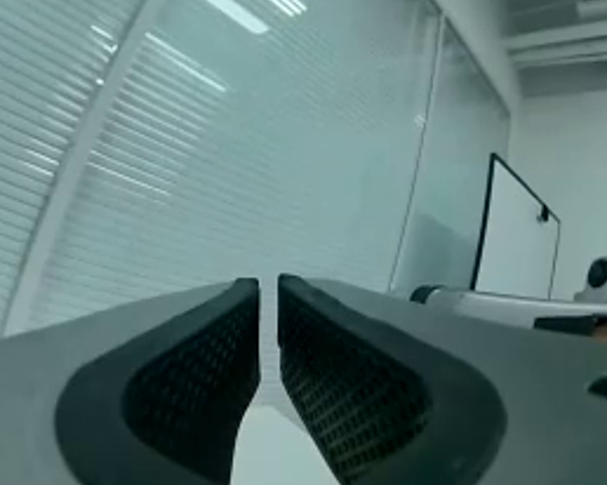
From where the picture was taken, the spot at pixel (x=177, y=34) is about 61 centimeters away.
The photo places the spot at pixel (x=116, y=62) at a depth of 52 centimeters.
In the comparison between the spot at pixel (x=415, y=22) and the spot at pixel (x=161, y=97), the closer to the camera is the spot at pixel (x=161, y=97).
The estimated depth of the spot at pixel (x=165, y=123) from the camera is 65 centimeters.
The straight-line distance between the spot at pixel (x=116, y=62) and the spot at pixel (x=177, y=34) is 16 centimeters.
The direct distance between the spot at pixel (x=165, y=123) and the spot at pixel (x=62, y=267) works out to 34 centimeters.
